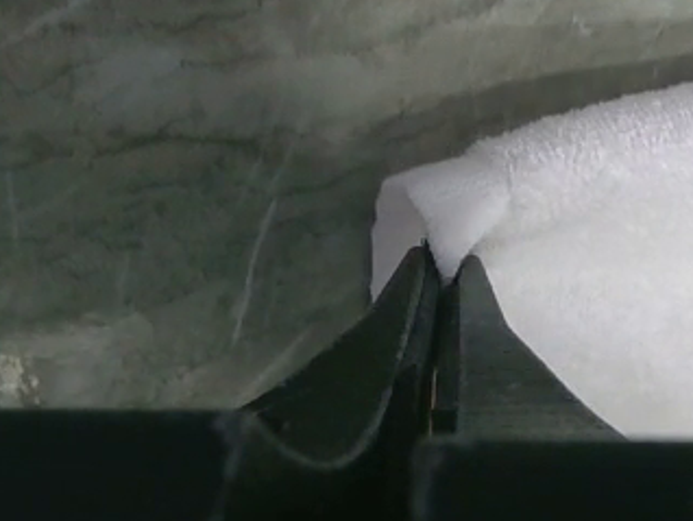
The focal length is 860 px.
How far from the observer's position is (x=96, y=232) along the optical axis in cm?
15.3

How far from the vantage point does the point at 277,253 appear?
0.549ft

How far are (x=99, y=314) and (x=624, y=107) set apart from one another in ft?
0.363

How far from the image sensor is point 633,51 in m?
0.171

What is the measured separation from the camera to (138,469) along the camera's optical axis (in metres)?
0.036

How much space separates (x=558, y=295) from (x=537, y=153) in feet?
0.136

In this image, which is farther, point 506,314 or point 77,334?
point 506,314

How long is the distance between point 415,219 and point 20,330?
0.071 m

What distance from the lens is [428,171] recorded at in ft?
0.527

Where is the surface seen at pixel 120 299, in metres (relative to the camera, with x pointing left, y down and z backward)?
(0.039, 0.006, -0.162)

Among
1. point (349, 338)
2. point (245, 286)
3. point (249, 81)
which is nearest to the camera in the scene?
point (349, 338)

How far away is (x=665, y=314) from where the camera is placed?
0.687ft

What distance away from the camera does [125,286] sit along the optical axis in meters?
0.160

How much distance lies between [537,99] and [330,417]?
108 mm

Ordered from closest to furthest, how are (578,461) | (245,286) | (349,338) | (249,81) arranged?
(578,461) < (349,338) < (249,81) < (245,286)

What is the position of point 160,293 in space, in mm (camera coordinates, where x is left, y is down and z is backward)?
(33, 5, -164)

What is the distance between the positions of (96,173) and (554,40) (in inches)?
3.47

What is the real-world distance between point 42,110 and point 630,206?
118 millimetres

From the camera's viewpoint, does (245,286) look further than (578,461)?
Yes

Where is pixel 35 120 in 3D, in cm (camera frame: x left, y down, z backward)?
(4.8, -2.2, -14.0)

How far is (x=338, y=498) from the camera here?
47 millimetres

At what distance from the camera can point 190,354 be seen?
0.173 m

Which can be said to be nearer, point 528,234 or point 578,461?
point 578,461
